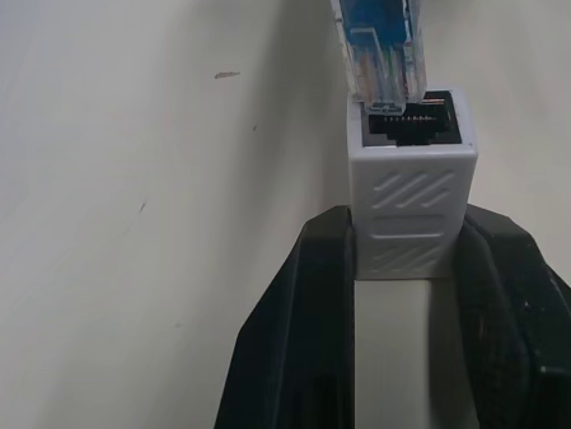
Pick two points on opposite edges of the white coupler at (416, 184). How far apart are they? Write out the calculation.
Real size ≈ 1.9 cm
Opposite edges: (351, 188), (471, 182)
Size in pixels = √((471 - 351)² + (188 - 182)²) = 120 px
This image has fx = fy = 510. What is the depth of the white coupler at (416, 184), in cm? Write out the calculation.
Depth = focal length · real size / size in pixels = 510 · 1.9 / 120 = 8.1 cm
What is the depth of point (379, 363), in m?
0.09
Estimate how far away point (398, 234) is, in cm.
8.8
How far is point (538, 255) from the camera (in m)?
0.07
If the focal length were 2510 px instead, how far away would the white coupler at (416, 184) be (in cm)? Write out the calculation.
Depth = focal length · real size / size in pixels = 2510 · 1.9 / 120 = 39.7 cm
